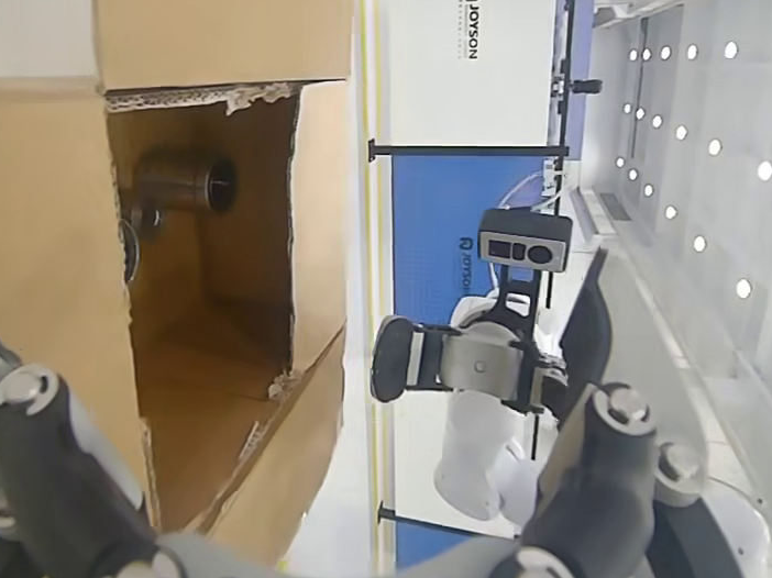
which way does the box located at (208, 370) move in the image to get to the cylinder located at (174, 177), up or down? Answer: up
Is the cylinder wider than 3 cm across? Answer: yes
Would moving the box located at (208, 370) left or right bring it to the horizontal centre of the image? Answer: right
